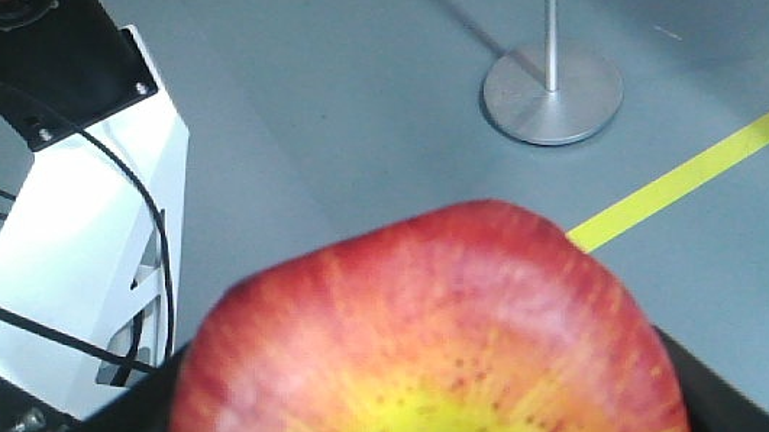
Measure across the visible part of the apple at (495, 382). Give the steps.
Real span ≈ 6.2 cm
Endpoints: (177, 382), (678, 382)
Span in pixels = 678 - 177 = 501 px
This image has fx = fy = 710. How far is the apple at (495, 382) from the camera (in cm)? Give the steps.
Distance = focal length × real span / span in pixels = 710 × 6.2 / 501 = 8.8 cm
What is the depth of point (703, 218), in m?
1.268
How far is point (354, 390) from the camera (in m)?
0.084
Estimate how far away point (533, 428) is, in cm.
8.6
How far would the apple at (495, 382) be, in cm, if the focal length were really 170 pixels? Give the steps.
Distance = focal length × real span / span in pixels = 170 × 6.2 / 501 = 2.1 cm
